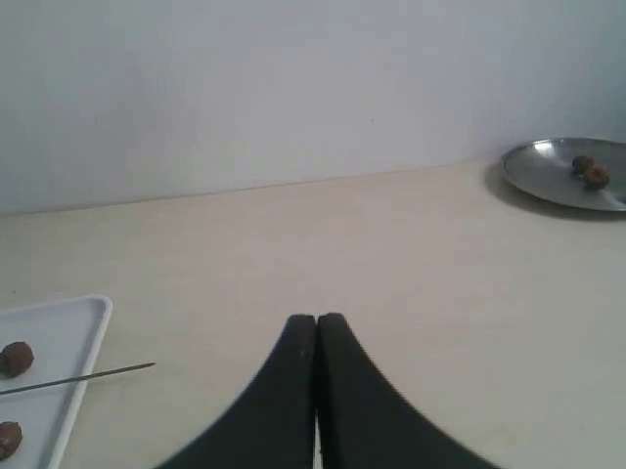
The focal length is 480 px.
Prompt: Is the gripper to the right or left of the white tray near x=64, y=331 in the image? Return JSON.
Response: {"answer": "right"}

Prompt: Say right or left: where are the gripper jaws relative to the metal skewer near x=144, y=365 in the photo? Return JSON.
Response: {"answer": "right"}

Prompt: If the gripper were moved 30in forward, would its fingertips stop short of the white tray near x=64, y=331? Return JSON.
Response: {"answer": false}

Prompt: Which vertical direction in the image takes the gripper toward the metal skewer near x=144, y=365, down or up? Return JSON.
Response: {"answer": "down"}

